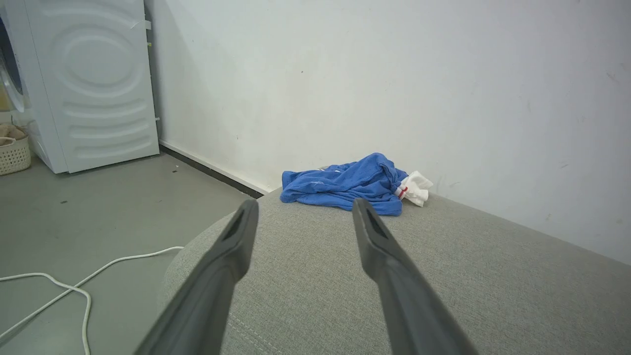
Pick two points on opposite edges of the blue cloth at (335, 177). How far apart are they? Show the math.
Actual size ≈ 22.8 cm
Edges: (284, 171), (398, 186)
Size in the image = √((398 − 284)² + (186 − 171)²) = 115 px
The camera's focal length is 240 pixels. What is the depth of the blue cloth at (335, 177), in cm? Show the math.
Distance from the camera = focal length × actual size ÷ size in the image = 240 × 22.8 ÷ 115 = 47.6 cm
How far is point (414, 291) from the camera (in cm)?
6.3
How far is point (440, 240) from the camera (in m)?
0.38
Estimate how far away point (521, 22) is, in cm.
49.6
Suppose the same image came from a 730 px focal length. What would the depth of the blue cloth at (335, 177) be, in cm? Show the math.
Distance from the camera = focal length × actual size ÷ size in the image = 730 × 22.8 ÷ 115 = 144.7 cm
